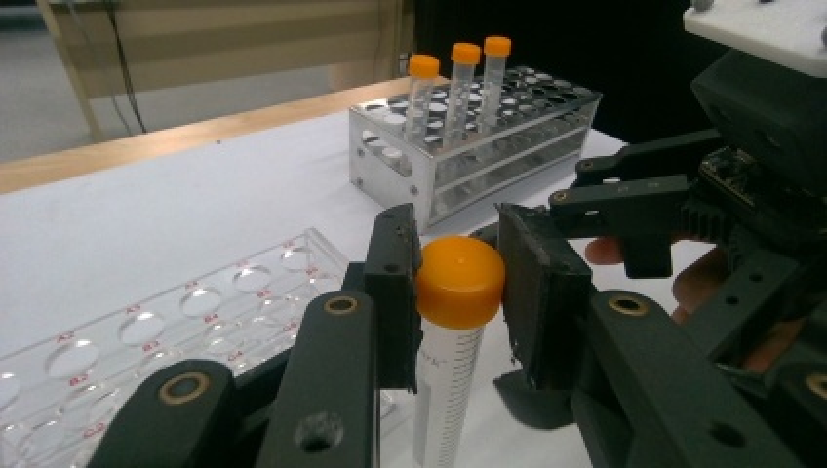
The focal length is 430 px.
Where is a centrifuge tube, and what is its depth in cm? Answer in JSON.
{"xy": [424, 67], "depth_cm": 29.3}
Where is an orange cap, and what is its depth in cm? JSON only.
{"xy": [461, 277], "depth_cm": 9.4}
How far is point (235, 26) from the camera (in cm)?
141.3
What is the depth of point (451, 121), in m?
0.345
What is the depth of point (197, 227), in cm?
33.2
